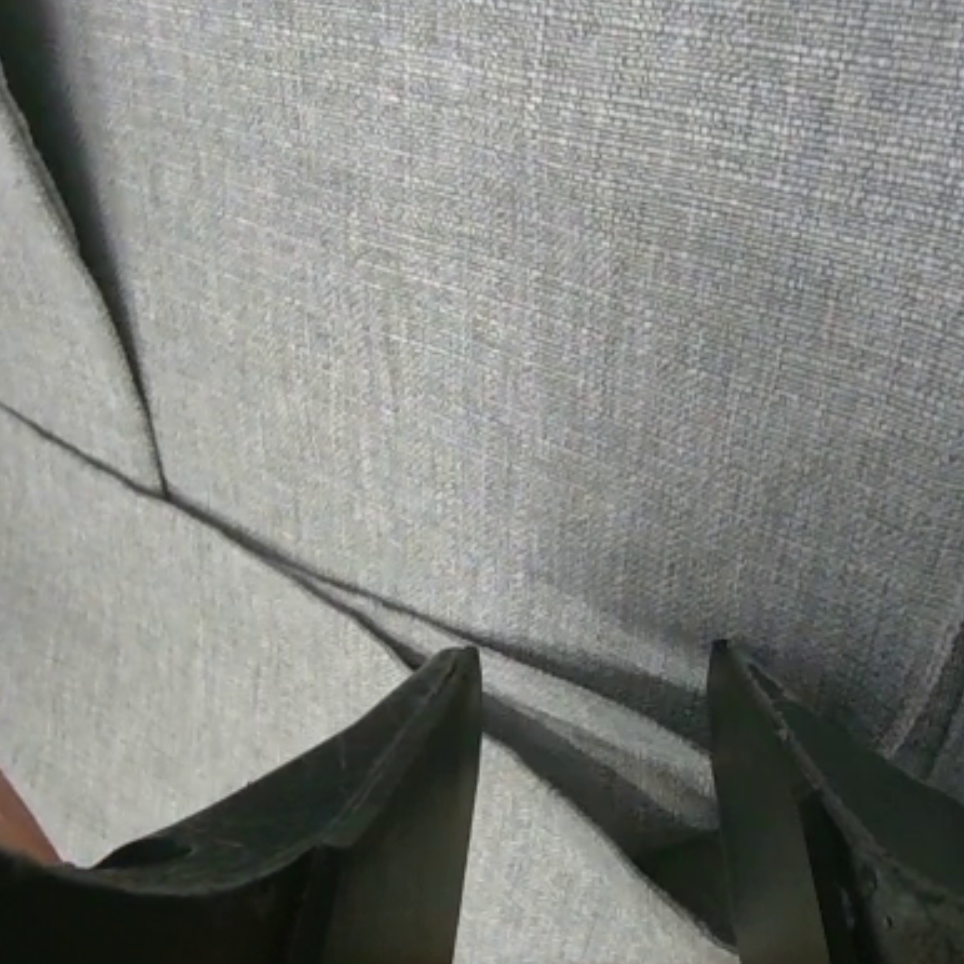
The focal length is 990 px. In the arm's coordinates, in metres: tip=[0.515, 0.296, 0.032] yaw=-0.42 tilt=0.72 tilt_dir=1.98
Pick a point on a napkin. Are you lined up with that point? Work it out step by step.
Napkin: pixel (583, 280)
Spot straight below the gripper: (635, 629)
Error right in the image ≈ -0.007 m
Error up in the image ≈ 0.055 m
Image right, in the arm's axes = (cos(yaw), sin(yaw)) = (cos(-0.42), sin(-0.42)) = (0.913, -0.408)
Image up, in the arm's axes = (-sin(yaw), cos(yaw)) = (0.408, 0.913)
Move = error right × image right + error up × image up = -0.007 × (0.913, -0.408) + 0.055 × (0.408, 0.913) = (0.016, 0.053) m
Target = tip + move = (0.515, 0.296) + (0.016, 0.053) = (0.531, 0.349) m
Length of the move = √(0.016² + 0.053²) = 0.055 m
Lined up (within 0.02 m)? 0.055 ≥ 0.02, so no
